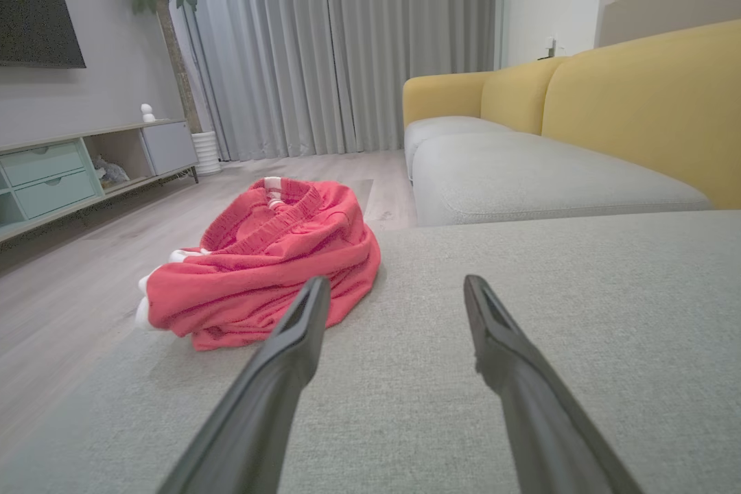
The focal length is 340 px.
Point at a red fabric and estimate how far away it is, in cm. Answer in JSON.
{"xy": [221, 296], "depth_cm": 25.2}
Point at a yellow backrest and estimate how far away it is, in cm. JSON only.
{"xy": [702, 101], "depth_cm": 71.0}
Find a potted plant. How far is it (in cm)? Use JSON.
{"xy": [208, 163], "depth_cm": 300.7}
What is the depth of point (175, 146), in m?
2.441
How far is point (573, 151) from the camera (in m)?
1.020
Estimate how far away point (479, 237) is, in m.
0.419
